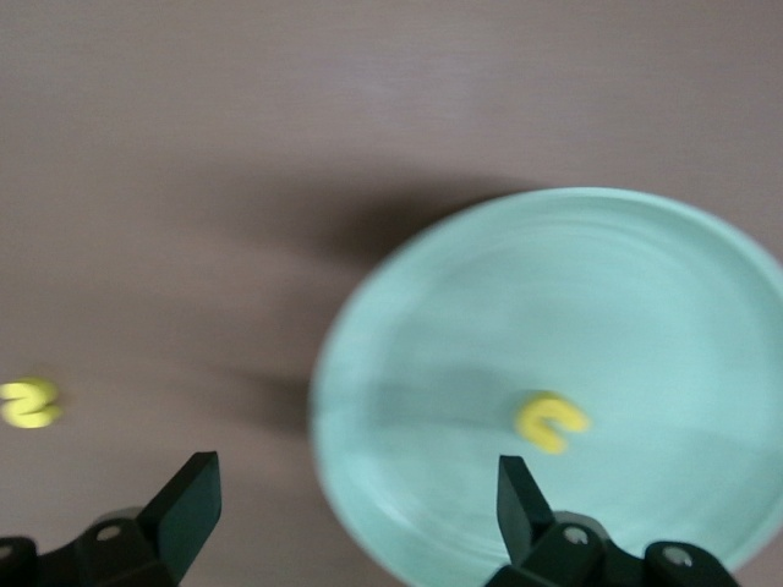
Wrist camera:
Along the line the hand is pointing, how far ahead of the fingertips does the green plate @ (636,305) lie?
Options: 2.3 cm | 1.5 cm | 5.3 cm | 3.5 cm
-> 3.5 cm
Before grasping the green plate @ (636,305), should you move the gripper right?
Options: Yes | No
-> Yes
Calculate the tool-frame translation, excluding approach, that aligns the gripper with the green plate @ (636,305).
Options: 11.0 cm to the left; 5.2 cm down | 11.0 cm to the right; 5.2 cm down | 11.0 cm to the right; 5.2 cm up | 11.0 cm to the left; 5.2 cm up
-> 11.0 cm to the right; 5.2 cm up
